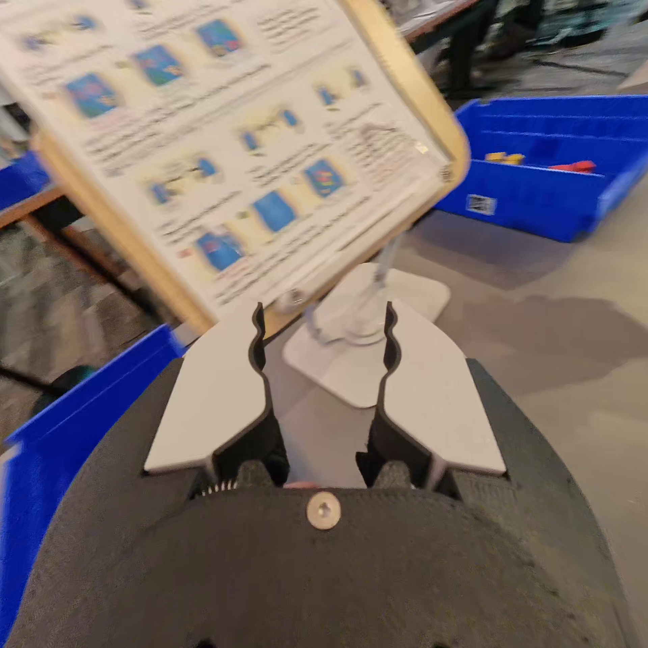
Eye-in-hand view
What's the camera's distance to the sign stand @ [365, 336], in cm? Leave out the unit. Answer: 38.0
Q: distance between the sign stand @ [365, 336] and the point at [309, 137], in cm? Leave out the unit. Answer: 24.0
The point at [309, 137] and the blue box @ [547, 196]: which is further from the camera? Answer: blue box @ [547, 196]
